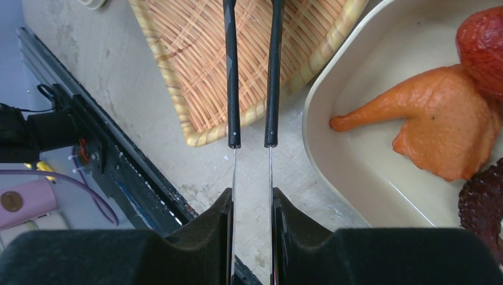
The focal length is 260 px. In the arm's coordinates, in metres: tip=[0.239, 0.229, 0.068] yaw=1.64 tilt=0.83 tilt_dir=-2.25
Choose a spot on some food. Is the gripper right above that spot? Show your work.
Food: at (451, 127)
Spot straight below the gripper: (303, 163)
Offset right in the picture ≈ 0.084 m
Offset up in the picture ≈ 0.044 m
Picture right, in the arm's axes = (cos(yaw), sin(yaw)) = (cos(1.64), sin(1.64)) = (-0.069, 0.998)
Picture up, in the arm's axes = (-sin(yaw), cos(yaw)) = (-0.998, -0.069)
Move = offset right × picture right + offset up × picture up = 0.084 × (-0.069, 0.998) + 0.044 × (-0.998, -0.069) = (-0.050, 0.081) m
Goal = tip + move = (0.239, 0.229) + (-0.050, 0.081) = (0.189, 0.310) m
Length of the move = √((-0.050)² + 0.081²) = 0.095 m
Lined up (within 0.02 m)? 0.095 ≥ 0.02, so no
